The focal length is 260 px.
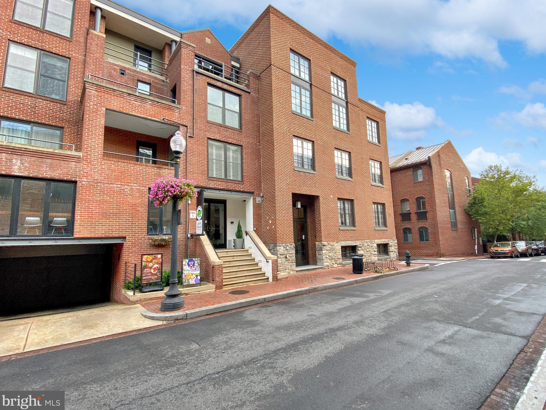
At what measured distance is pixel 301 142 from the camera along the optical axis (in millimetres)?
15401

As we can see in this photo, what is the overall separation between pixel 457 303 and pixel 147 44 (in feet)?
62.6

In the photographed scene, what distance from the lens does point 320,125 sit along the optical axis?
1652 centimetres

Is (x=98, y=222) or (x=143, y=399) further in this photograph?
(x=98, y=222)

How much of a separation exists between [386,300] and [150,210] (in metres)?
8.95

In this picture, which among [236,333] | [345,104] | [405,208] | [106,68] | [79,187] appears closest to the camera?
[236,333]

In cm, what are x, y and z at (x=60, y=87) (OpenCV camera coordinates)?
(-873, -481, 1088)

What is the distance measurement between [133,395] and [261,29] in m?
17.5

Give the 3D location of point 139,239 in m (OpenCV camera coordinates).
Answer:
(-4.98, 1.29, 9.88)

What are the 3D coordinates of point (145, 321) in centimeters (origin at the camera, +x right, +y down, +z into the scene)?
(-317, 292, 662)

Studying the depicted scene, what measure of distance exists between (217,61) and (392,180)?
75.1 feet

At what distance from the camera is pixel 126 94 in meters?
10.6

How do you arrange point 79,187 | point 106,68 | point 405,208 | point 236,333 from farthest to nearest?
point 405,208 → point 106,68 → point 79,187 → point 236,333

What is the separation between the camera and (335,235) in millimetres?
15892

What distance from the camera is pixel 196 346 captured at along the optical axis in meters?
4.98

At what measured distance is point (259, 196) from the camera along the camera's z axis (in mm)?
14190

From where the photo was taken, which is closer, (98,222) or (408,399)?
(408,399)

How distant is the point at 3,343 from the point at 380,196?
20.5 m

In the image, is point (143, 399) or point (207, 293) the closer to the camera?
point (143, 399)

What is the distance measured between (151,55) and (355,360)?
1797 cm

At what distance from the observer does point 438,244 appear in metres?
25.1

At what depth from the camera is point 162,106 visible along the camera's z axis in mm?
11565

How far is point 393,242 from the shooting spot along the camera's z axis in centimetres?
2040
